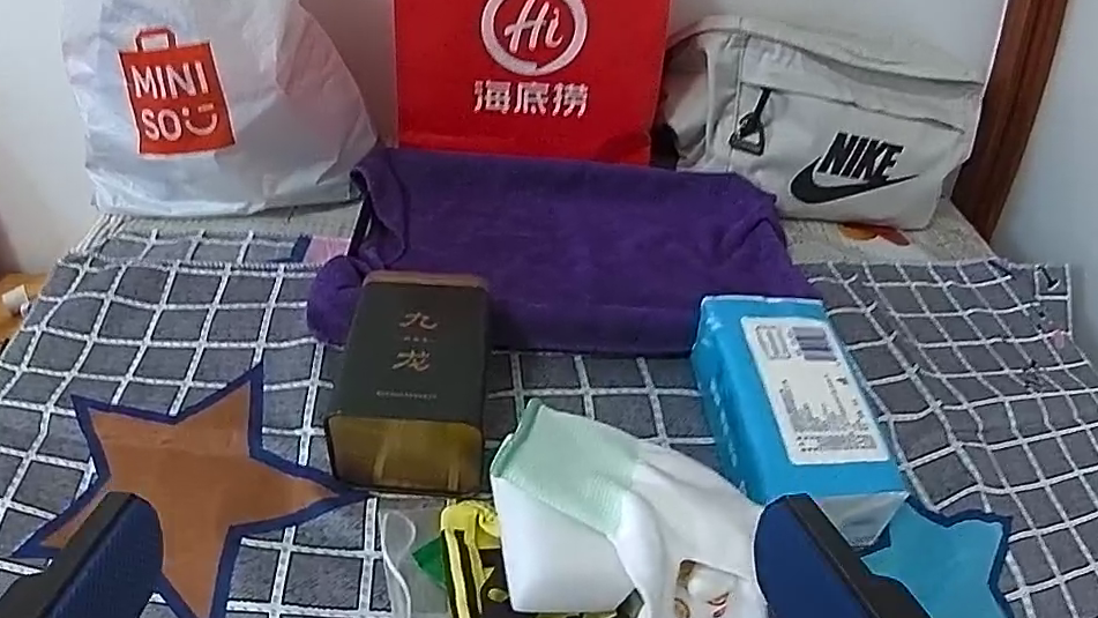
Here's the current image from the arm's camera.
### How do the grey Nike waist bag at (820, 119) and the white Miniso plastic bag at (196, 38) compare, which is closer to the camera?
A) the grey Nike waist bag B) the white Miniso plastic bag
B)

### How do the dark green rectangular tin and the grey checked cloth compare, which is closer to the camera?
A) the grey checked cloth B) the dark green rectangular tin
B)

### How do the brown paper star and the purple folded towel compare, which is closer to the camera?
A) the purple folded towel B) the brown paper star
B)

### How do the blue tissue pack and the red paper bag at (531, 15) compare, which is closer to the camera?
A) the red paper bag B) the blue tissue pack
B)

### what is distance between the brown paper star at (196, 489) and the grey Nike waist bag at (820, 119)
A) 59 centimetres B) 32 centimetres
A)

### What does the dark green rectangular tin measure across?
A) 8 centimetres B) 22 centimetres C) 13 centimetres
A)

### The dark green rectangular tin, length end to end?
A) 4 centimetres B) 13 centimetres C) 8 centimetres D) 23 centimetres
B)

